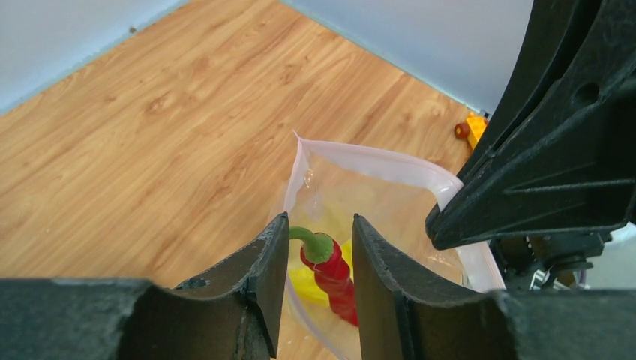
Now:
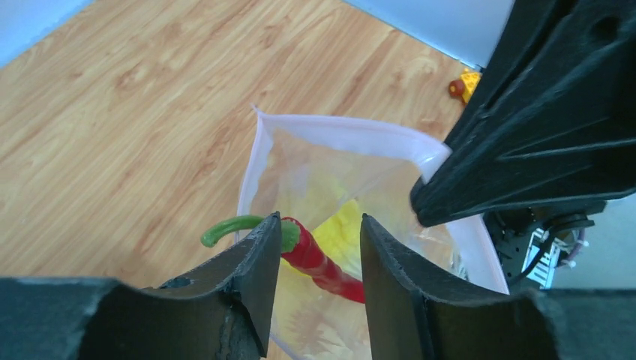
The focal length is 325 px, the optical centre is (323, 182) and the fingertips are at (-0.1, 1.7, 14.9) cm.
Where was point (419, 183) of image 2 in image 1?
[435, 210]
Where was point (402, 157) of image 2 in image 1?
[421, 186]
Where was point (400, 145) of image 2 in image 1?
[419, 174]
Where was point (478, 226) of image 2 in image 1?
[486, 252]
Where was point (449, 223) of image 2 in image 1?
[460, 247]
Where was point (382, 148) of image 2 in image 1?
[404, 177]
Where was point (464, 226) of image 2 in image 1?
[473, 251]
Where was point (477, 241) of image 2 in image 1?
[484, 266]
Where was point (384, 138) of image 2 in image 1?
[405, 167]
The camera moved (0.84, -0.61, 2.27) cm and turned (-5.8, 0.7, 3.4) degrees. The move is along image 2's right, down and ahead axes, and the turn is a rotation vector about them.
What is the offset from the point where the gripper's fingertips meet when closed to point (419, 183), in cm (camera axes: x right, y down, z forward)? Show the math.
Same point in image 1: (435, 210)
Lens distortion: small
Without the rotation = (435, 210) rotated by (5.8, -0.7, -3.4) degrees = (431, 170)
Parallax in y = 170 - 183 = -13 px
Pixels from centre = 170 - 182 = -12 px
Depth = (focal length × move down - pixels from centre × move ahead) / parallax = (325 × (-0.61) - (-12) × 2.27) / (-13) = (-198.25 - (-27.24)) / (-13) = -171.01 / (-13) = 13.2 cm
Right of the camera = (x - centre x) × depth / focal length = (419 - 323) × 13.2 / 325 = 3.9 cm
Down from the camera = (y - centre y) × depth / focal length = (183 - 182) × 13.2 / 325 = 0.0 cm
Offset = (right, down, depth) - fingertips = (3.9, 0.0, 13.2) - (-0.1, 1.7, 14.9) = (4.0, -1.7, -1.7) cm
Between the fingers? no
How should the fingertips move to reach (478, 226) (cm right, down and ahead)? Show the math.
Same point in image 1: (486, 252)
Lens distortion: small
Without the rotation = (486, 252) rotated by (5.8, -0.7, -3.4) degrees = (481, 208)
Parallax in y = 208 - 226 = -18 px
Pixels from centre = 208 - 182 = 26 px
Depth = (focal length × move down - pixels from centre × move ahead) / parallax = (325 × (-0.61) - 26 × 2.27) / (-18) = (-198.25 - 59.02) / (-18) = -257.27 / (-18) = 14.3 cm
Right of the camera = (x - centre x) × depth / focal length = (478 - 323) × 14.3 / 325 = 6.8 cm
Down from the camera = (y - centre y) × depth / focal length = (226 - 182) × 14.3 / 325 = 1.9 cm
Offset = (right, down, depth) - fingertips = (6.8, 1.9, 14.3) - (-0.1, 1.7, 14.9) = (6.9, 0.2, -0.6) cm
Between the fingers? no
